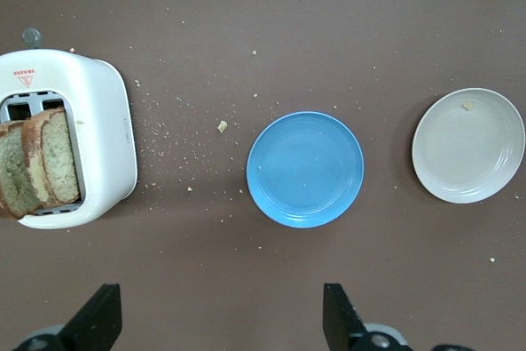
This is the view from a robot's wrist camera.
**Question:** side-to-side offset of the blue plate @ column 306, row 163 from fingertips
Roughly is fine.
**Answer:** Probably 11 centimeters to the right.

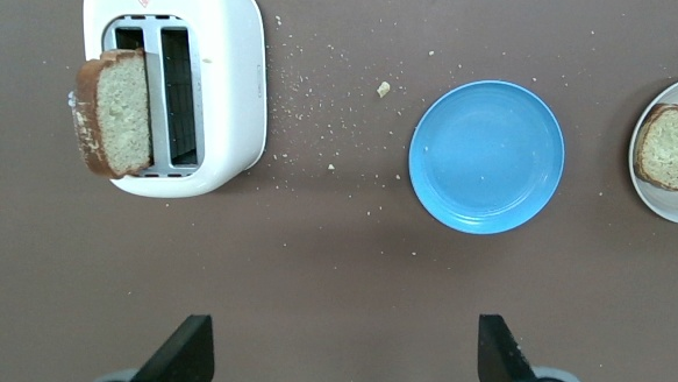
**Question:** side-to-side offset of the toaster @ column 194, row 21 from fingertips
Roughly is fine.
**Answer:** Probably 15 centimeters to the left.

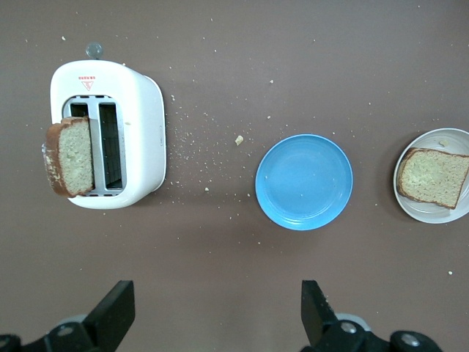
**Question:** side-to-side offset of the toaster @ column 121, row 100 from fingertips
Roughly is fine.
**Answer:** Probably 16 centimeters to the left.

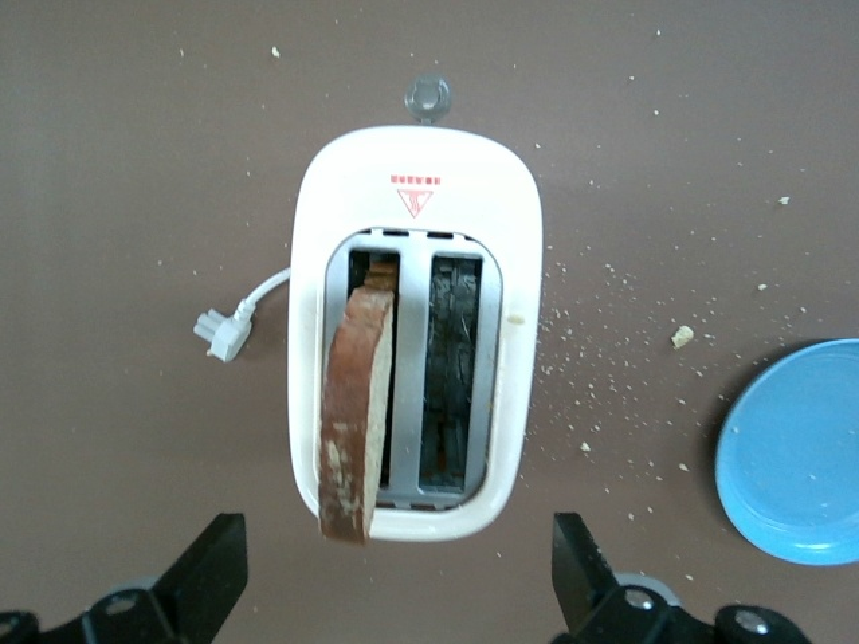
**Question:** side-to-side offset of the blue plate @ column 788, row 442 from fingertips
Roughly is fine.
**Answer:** Probably 31 centimeters to the right.

